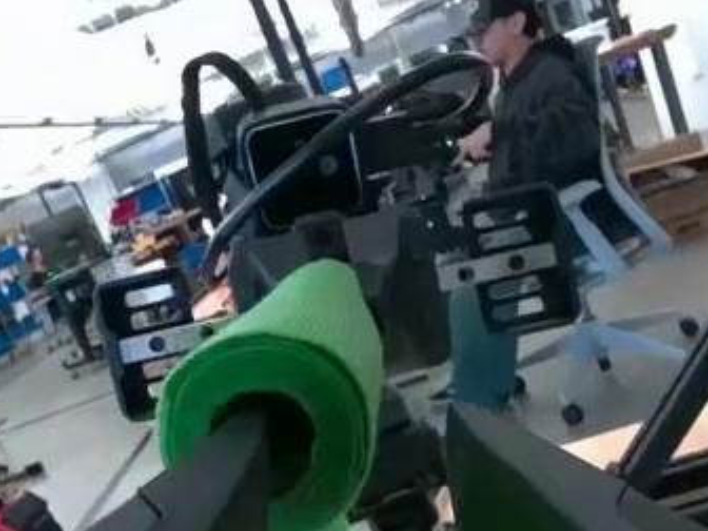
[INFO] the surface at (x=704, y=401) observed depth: 0.48 m
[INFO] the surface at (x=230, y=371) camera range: 0.10 m
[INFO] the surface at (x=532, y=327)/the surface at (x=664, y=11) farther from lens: The surface at (x=664, y=11)
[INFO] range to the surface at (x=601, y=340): 2.32 m
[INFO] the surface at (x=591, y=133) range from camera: 2.11 m
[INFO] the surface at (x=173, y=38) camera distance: 4.90 m
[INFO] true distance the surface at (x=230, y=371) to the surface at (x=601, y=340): 2.38 m
